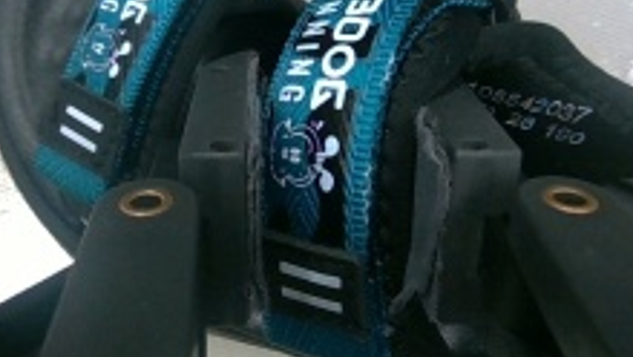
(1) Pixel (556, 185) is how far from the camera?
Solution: 8.4 cm
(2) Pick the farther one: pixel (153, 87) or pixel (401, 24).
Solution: pixel (153, 87)
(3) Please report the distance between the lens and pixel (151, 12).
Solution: 10.6 cm
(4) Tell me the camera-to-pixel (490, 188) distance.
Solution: 8.8 cm
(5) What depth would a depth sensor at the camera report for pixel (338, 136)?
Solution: 8.8 cm
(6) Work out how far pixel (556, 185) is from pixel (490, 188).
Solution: 0.9 cm
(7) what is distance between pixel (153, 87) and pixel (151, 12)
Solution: 1.4 cm
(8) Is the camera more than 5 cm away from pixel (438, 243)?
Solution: yep
